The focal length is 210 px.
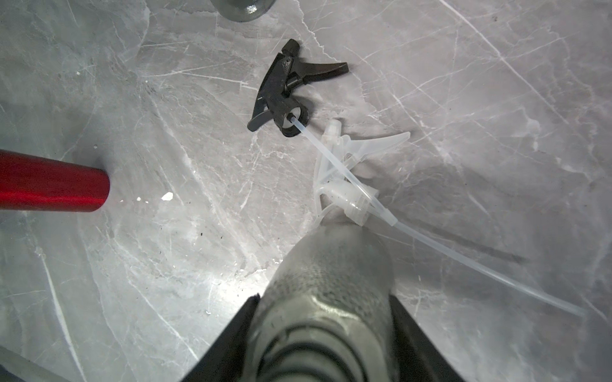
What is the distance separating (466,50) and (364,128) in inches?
4.46

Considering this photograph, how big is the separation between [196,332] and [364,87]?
0.886 feet

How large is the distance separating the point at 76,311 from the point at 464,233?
1.265 feet

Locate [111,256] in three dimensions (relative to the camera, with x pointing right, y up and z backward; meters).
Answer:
(-0.218, -0.069, -0.228)

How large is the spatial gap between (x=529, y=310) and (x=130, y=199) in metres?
0.38

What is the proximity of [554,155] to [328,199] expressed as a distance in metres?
0.19

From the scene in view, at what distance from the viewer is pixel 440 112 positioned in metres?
0.19

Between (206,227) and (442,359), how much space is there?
211 mm

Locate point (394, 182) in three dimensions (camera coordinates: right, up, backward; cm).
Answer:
(7.0, 0.3, -19.1)

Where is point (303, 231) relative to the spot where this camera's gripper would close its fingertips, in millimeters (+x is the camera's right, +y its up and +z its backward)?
(-12, 12, -103)

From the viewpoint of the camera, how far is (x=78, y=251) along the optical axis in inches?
9.26

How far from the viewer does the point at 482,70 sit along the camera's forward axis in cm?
19.2

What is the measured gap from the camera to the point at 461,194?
0.592 feet

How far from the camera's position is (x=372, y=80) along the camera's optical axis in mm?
208

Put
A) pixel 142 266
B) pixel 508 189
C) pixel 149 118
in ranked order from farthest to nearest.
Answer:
1. pixel 149 118
2. pixel 142 266
3. pixel 508 189

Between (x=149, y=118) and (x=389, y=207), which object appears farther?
(x=149, y=118)

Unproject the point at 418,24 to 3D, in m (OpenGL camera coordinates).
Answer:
(0.099, 0.146, -0.208)

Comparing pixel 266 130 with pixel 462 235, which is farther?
pixel 266 130

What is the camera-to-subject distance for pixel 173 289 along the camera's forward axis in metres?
0.21

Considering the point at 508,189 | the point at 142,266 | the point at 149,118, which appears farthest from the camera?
the point at 149,118

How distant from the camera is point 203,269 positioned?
8.23 inches

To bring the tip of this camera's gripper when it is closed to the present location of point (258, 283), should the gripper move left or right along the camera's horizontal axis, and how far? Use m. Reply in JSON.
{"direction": "left", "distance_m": 0.054}

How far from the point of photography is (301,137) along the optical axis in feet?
0.69

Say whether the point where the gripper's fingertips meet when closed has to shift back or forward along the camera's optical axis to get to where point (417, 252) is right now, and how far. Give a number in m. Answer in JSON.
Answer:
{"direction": "forward", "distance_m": 0.085}

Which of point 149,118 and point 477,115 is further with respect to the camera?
point 149,118

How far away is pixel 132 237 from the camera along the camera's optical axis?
0.744 ft

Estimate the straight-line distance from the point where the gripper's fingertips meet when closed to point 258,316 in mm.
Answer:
29
